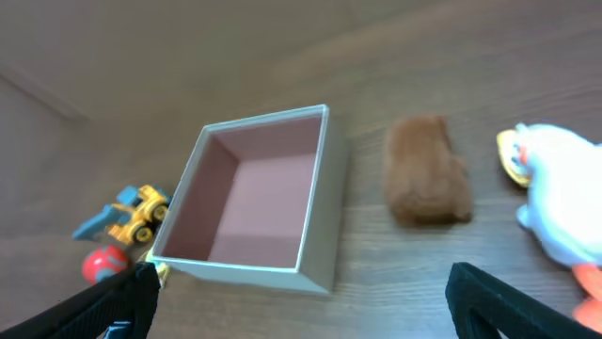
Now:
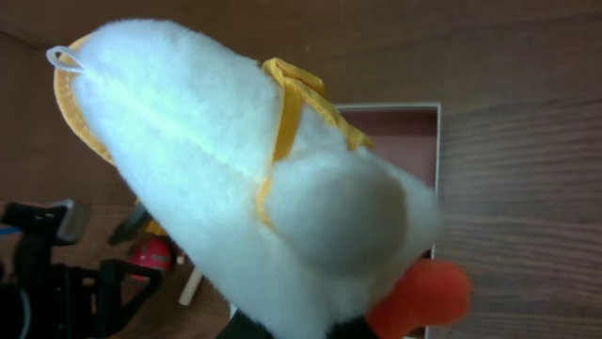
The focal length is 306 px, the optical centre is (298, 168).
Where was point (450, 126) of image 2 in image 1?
[361, 141]
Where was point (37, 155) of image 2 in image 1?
[45, 193]
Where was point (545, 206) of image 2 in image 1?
hidden
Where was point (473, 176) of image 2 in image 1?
[376, 175]
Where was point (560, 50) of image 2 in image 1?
[437, 86]
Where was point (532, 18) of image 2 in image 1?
[419, 69]
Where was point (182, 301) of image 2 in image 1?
hidden
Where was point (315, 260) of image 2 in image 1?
moved
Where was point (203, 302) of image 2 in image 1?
hidden
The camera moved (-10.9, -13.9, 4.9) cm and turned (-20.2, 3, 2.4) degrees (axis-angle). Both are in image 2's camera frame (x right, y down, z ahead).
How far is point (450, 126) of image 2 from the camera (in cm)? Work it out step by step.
Same point in image 1: (361, 141)
Lens distortion: small
With the camera's turn undone = (361, 141) rotated by (20.2, -3, -2.4) degrees = (346, 22)
Disparity in x = 346 - 450 = -104 px
Pixels from centre = 346 - 298 = 48 px
Depth = (focal length * move right - pixels from centre * move ahead) / disparity = (306 * (-10.9) - 48 * 4.9) / (-104) = (-3335.4 - 235.2) / (-104) = -3570.6 / (-104) = 34.3 cm
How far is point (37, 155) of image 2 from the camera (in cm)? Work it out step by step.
Same point in image 1: (45, 193)
Lens distortion: small
With the camera's turn undone = (45, 193) rotated by (20.2, -3, -2.4) degrees = (8, 94)
Disparity in y = 94 - 155 = -61 px
Pixels from centre = 94 - 168 = -74 px
Depth = (focal length * move down - pixels from centre * move ahead) / disparity = (306 * (-13.9) - (-74) * 4.9) / (-61) = (-4253.4 - (-362.6)) / (-61) = -3890.8 / (-61) = 63.8 cm
